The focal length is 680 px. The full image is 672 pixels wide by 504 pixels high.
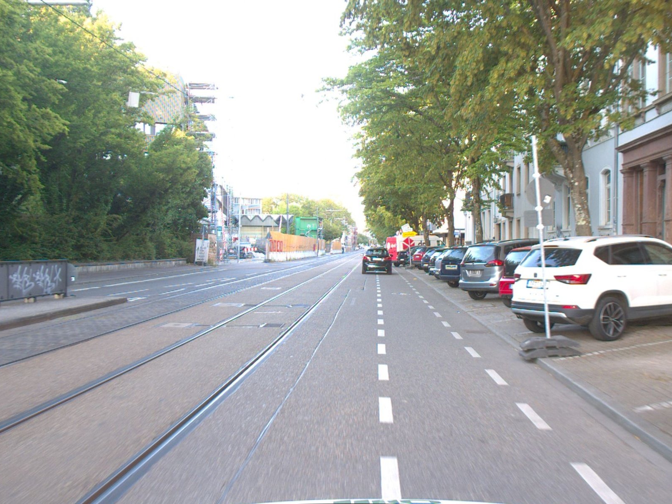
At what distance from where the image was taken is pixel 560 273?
1086cm

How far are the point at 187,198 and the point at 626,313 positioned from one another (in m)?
46.1

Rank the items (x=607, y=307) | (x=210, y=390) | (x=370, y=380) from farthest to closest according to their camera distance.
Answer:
(x=607, y=307) → (x=370, y=380) → (x=210, y=390)

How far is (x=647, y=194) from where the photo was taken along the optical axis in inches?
870

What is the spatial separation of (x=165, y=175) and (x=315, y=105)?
1348 cm

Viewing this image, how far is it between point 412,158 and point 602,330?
31.4m

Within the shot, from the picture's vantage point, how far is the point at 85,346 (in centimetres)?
984

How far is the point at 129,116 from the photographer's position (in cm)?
3741

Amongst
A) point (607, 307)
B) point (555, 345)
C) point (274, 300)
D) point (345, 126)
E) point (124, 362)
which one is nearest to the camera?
point (124, 362)

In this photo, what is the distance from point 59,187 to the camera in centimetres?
3650

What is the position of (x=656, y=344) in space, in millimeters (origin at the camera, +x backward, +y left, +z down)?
(-9649, -4599, 1271)

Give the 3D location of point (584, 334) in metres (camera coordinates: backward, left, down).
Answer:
(-11.15, -4.11, 1.31)

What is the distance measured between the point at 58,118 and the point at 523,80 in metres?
19.8

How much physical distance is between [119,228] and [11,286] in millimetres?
27390

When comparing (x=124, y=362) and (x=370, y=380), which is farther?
(x=124, y=362)

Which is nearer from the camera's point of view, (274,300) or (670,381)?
(670,381)

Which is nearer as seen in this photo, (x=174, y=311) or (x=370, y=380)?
(x=370, y=380)

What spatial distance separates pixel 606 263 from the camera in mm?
10837

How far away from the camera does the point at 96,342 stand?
399 inches

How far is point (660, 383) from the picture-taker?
7.23 m

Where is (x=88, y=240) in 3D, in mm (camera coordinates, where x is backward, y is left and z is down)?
(-37646, 13600, -586)

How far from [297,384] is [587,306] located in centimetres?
552

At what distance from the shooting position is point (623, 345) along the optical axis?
9676 millimetres
